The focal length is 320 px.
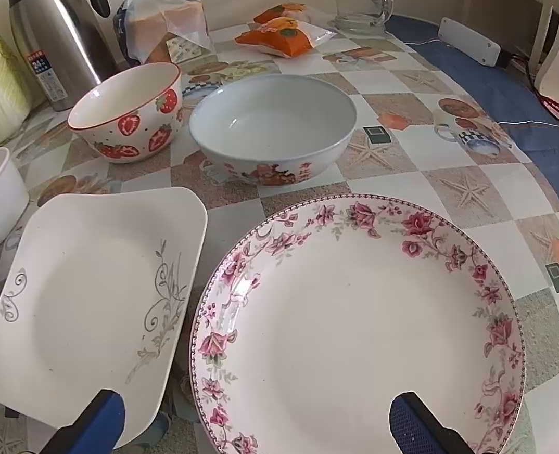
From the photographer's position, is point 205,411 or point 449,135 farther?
point 449,135

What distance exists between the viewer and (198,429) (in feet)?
0.456

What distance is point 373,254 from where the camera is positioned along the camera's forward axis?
19.0cm

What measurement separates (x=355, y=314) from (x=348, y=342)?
0.017 meters

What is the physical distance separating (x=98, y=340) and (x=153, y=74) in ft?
0.842

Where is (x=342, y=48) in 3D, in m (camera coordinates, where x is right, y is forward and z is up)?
(0.091, 0.401, 0.259)

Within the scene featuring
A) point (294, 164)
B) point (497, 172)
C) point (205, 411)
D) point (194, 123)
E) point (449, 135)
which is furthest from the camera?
point (449, 135)

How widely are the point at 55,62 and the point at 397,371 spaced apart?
53.0 centimetres

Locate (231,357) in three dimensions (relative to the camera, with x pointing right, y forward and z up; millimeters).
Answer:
(-24, 153, -67)

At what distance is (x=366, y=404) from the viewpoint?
140 mm

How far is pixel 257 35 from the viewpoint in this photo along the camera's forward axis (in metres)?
0.375

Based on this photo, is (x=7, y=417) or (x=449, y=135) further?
(x=449, y=135)

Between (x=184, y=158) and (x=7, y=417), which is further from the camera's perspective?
(x=184, y=158)

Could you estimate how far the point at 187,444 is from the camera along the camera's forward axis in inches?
5.27

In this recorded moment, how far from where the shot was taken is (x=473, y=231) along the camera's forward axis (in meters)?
0.207

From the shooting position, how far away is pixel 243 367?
0.152 metres

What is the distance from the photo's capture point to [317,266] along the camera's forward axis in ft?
0.617

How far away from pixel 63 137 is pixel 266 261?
34.0cm

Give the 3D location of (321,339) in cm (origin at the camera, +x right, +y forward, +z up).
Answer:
(2.3, 16.3, -6.0)

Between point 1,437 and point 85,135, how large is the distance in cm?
25.2

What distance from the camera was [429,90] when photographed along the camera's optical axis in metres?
0.328

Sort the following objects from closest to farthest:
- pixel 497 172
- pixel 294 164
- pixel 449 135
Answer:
pixel 294 164 < pixel 497 172 < pixel 449 135

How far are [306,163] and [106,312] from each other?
155 millimetres
